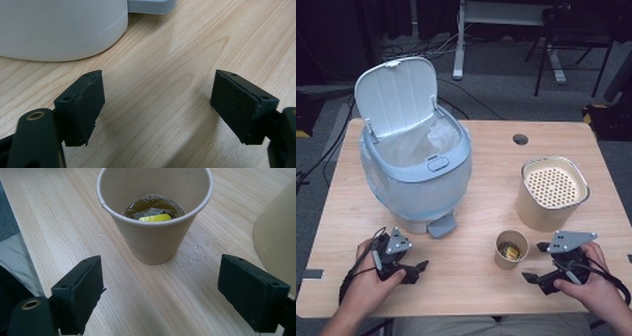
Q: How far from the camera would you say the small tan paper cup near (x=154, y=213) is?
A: The depth of the small tan paper cup near (x=154, y=213) is 13 cm.
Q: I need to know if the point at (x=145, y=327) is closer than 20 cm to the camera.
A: Yes.
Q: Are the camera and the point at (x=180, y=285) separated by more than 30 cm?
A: No.
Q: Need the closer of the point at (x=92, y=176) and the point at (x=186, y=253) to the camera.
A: Of the two, the point at (x=92, y=176) and the point at (x=186, y=253), the one nearest the camera is the point at (x=186, y=253).
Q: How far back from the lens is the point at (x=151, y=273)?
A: The point at (x=151, y=273) is at a depth of 15 cm.
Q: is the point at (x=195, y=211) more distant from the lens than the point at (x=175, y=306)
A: No.
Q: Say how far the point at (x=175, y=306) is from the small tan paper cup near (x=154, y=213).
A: The 3D distance between the point at (x=175, y=306) and the small tan paper cup near (x=154, y=213) comes to 9 cm.
